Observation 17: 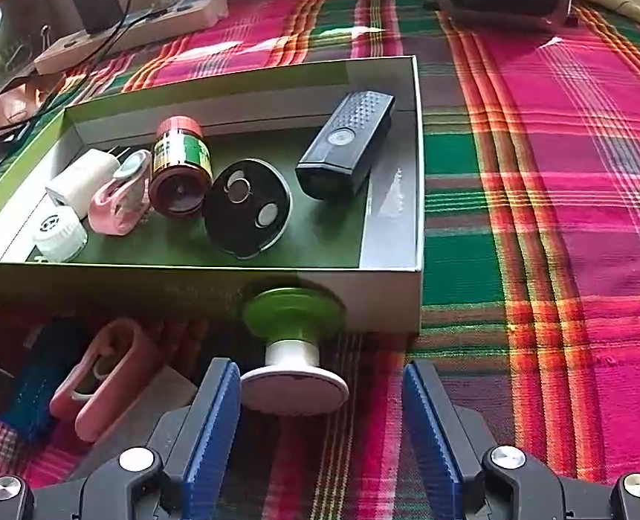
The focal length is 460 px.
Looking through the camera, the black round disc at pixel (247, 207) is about 191 mm away.
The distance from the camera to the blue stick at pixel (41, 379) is 155 mm.
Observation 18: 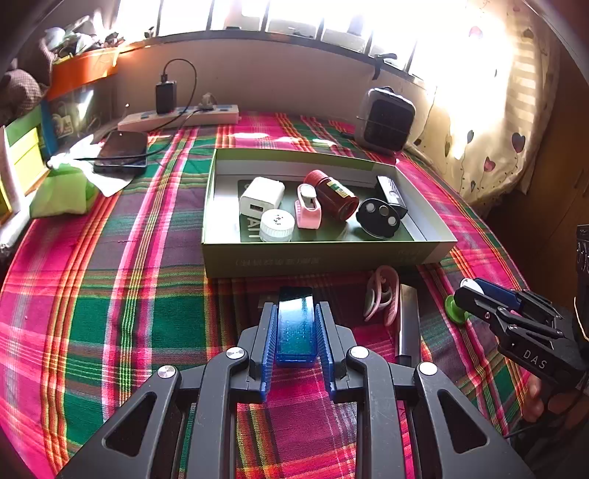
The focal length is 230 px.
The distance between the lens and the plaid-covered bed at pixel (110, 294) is 126 mm.
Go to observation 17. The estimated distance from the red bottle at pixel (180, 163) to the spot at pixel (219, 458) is 144 mm.
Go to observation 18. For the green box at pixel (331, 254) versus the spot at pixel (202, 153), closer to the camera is the green box at pixel (331, 254).
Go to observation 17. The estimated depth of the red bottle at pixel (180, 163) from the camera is 198 mm.
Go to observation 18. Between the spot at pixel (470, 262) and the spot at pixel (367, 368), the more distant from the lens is the spot at pixel (470, 262).
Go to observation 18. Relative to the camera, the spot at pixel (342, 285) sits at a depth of 174 mm.
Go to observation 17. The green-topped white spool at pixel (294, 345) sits 135 mm from the camera.
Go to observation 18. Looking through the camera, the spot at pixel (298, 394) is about 114 mm away.
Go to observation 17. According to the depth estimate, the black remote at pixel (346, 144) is 198 mm from the camera.
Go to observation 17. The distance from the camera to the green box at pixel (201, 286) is 153 mm.
